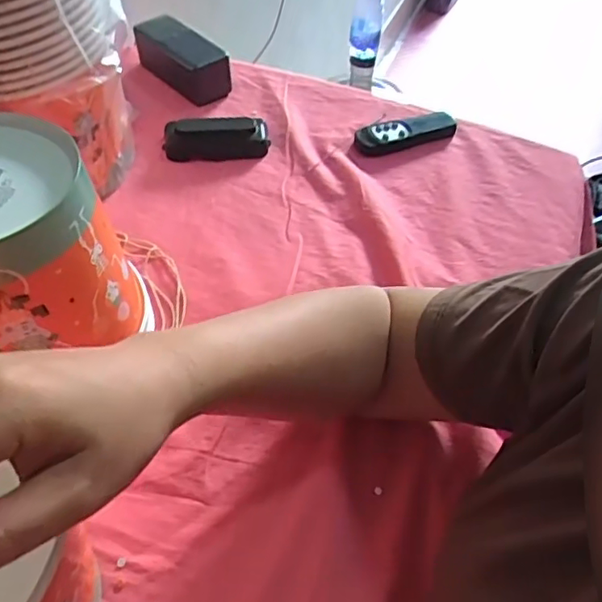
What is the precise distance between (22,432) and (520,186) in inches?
21.96

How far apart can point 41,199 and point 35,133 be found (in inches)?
2.88

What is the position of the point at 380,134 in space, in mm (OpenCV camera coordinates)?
(86, -181, 642)

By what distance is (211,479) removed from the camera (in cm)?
39.9

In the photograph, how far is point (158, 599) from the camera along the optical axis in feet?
1.156

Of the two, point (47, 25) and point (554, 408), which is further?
point (47, 25)

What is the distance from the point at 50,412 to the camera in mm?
191

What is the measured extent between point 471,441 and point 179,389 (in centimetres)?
24.4

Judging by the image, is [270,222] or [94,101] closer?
[94,101]

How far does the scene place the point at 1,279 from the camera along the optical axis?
0.329 meters

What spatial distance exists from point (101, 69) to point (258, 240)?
0.621ft

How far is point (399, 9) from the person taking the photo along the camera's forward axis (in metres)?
2.632

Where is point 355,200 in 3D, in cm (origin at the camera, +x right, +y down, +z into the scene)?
(5.3, -9.8, 57.5)

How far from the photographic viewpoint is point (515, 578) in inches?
10.67

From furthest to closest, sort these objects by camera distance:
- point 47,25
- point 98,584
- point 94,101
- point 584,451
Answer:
point 94,101
point 47,25
point 98,584
point 584,451

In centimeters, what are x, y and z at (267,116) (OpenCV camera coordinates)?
(-3.9, -21.2, 68.2)

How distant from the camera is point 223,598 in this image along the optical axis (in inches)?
13.89

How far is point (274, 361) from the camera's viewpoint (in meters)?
0.305

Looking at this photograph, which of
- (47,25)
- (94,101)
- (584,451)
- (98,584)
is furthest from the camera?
(94,101)

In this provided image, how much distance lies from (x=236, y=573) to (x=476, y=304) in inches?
8.51

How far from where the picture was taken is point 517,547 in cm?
27.5

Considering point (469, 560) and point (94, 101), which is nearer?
point (469, 560)

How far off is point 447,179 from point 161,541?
0.433 m
